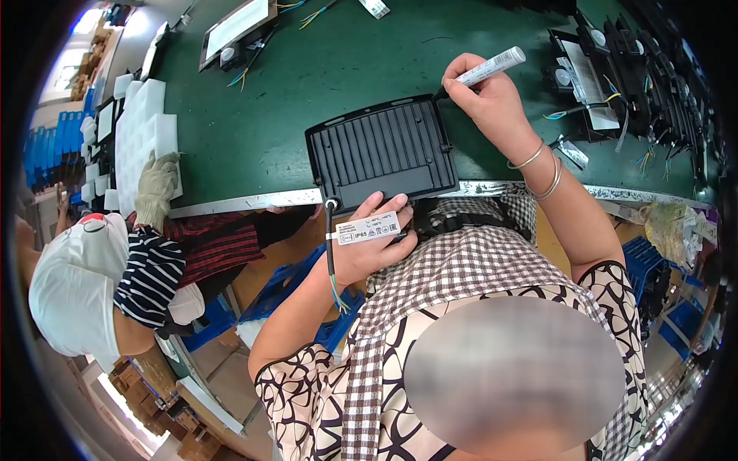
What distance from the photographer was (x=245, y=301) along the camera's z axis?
1.500 metres

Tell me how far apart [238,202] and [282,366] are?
0.275 m

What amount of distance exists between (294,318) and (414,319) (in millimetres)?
208

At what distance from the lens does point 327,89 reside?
0.961 ft

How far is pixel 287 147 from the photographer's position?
32.6 centimetres

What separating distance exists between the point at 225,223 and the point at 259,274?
39.02 inches

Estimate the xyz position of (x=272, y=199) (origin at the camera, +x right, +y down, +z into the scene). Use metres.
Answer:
(-0.162, -0.049, 0.339)

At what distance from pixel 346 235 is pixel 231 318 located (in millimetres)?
1566

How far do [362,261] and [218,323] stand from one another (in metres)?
1.529

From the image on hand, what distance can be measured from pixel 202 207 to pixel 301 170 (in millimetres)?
234

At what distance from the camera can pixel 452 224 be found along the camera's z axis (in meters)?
0.311

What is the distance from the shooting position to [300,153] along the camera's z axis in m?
0.324

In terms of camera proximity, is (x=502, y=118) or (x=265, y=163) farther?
(x=265, y=163)

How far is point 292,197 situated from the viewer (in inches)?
13.18

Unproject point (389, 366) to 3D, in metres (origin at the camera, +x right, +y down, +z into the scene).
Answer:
(0.009, 0.101, 0.155)

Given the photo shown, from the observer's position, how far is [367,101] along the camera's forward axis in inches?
11.50

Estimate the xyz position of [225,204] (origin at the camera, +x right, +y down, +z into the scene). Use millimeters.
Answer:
(-271, -46, 359)

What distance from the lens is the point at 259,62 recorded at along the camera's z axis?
29.0 cm

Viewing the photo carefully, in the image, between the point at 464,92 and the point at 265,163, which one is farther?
the point at 265,163

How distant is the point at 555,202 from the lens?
20.7cm
